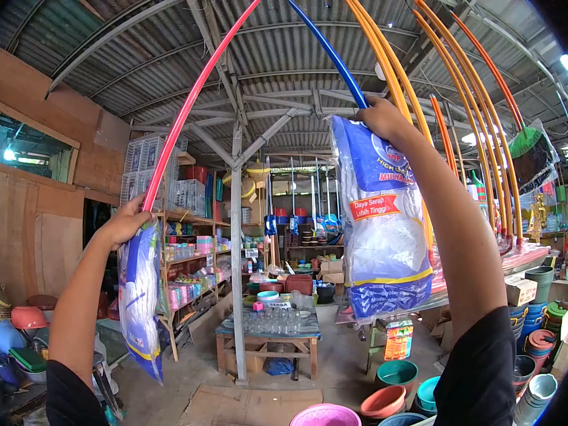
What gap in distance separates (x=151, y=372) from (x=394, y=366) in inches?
78.84

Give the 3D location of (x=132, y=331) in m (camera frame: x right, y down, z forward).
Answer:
(-0.274, 0.218, 0.287)

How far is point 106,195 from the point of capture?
1891 mm

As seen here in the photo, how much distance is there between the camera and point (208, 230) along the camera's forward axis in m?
3.96

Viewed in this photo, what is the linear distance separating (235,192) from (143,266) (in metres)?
1.71

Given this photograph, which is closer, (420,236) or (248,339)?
(420,236)

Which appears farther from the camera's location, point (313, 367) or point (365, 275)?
point (313, 367)

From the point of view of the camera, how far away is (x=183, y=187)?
2613mm

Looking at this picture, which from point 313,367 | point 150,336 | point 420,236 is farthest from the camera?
point 313,367

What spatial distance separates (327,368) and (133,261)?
253.8cm

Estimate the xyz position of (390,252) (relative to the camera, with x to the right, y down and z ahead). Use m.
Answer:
(0.138, 0.051, 0.257)

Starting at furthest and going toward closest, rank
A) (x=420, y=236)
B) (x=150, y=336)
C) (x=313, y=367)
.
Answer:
(x=313, y=367) > (x=150, y=336) > (x=420, y=236)

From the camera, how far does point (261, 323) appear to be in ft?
6.96

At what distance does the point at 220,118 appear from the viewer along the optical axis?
2364 millimetres

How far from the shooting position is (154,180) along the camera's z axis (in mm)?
385

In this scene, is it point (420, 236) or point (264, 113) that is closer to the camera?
point (420, 236)

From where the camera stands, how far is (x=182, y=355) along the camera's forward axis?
202.9 centimetres

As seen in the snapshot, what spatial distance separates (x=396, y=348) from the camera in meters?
1.53

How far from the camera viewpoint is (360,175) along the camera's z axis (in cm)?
28.5

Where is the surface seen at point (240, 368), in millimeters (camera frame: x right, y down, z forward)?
(-404, 1555, 1748)

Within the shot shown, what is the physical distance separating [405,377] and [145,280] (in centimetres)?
214.2

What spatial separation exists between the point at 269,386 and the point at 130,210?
2.23 metres

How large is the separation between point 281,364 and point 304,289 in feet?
3.73
